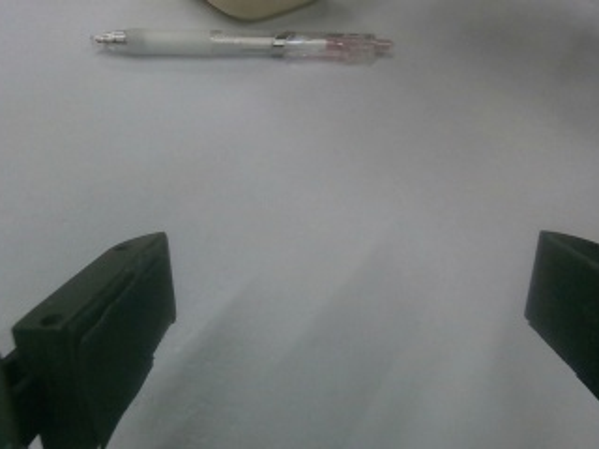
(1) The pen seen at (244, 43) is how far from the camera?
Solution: roughly 8.0 in
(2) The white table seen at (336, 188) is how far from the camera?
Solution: roughly 6.5 in
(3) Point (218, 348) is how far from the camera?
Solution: roughly 4.8 in
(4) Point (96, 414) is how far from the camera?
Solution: roughly 2.5 in
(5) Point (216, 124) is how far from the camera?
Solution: roughly 6.9 in
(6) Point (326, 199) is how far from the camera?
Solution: roughly 6.3 in
